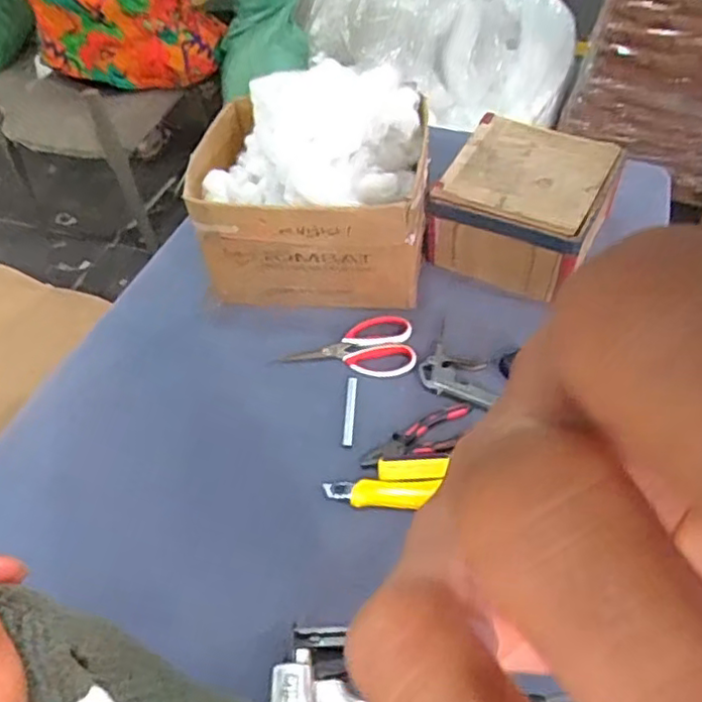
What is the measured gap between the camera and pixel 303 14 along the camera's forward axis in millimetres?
2147

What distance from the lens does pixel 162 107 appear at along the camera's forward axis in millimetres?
2001

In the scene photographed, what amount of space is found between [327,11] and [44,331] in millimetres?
1347

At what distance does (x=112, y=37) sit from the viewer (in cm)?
196.6

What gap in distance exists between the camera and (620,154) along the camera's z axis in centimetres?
92.0

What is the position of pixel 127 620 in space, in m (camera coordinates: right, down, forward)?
(-0.258, 0.312, 0.769)

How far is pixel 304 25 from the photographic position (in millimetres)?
2140

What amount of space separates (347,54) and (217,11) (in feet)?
1.45

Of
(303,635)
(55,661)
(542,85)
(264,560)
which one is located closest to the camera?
(55,661)

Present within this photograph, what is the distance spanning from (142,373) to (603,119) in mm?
1443

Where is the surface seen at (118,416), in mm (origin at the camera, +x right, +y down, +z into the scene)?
(-292, 82, 835)

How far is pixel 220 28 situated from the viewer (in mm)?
2167

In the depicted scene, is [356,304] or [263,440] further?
[356,304]

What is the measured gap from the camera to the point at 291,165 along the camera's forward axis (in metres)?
0.87

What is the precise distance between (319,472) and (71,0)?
5.807 feet

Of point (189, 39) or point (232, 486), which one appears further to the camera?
point (189, 39)

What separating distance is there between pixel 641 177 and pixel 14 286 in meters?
1.77

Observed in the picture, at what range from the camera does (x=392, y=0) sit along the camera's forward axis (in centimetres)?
193.0

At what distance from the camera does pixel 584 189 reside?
2.902 feet

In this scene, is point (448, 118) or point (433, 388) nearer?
point (433, 388)

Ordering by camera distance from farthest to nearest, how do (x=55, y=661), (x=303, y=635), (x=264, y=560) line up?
(x=264, y=560), (x=303, y=635), (x=55, y=661)

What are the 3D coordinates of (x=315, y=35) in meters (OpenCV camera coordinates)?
(-0.117, -1.029, 2.174)

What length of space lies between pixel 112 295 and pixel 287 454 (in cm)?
155.8
